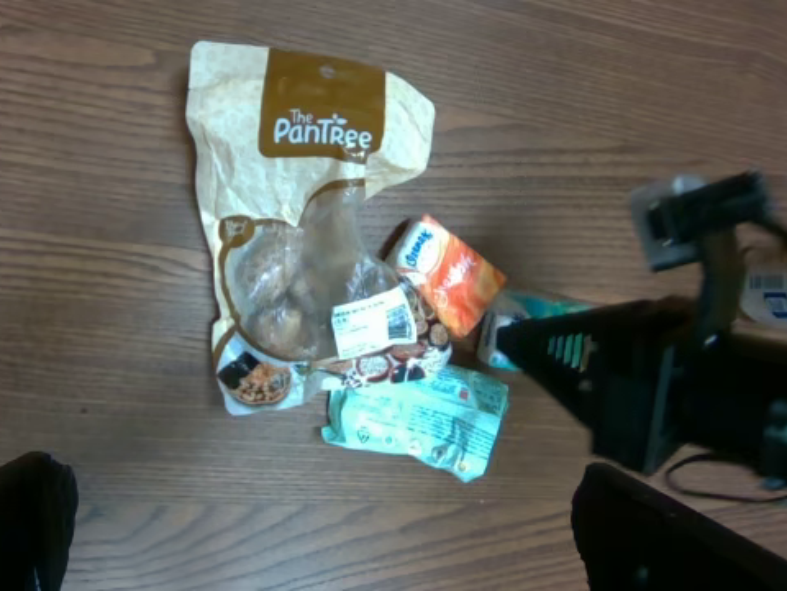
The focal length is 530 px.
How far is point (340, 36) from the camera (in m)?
0.363
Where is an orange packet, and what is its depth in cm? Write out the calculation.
Position in the image: (456, 279)
Edges: (399, 241), (485, 310)
Span in pixels = √((485 - 399)² + (310 - 241)²) = 110 px
True span ≈ 7.6 cm
Distance = focal length × true span / span in pixels = 530 × 7.6 / 110 = 36.6 cm
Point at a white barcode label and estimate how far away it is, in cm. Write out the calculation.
Position in the image: (373, 322)
Edges: (333, 333), (411, 314)
Span in pixels = √((411 - 333)² + (333 - 314)²) = 80 px
True span ≈ 4.7 cm
Distance = focal length × true span / span in pixels = 530 × 4.7 / 80 = 31.1 cm
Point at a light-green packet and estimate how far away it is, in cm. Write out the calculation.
Position in the image: (432, 419)
Edges: (341, 390), (497, 434)
Span in pixels = √((497 - 341)² + (434 - 390)²) = 162 px
True span ≈ 10.7 cm
Distance = focal length × true span / span in pixels = 530 × 10.7 / 162 = 35.0 cm
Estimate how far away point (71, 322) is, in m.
0.319
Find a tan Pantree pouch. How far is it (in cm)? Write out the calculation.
Position in the image: (310, 125)
Edges: (306, 55), (327, 385)
Span in pixels = √((327 - 306)² + (385 - 55)²) = 331 px
True span ≈ 19.2 cm
Distance = focal length × true span / span in pixels = 530 × 19.2 / 331 = 30.7 cm
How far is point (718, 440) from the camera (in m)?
0.232
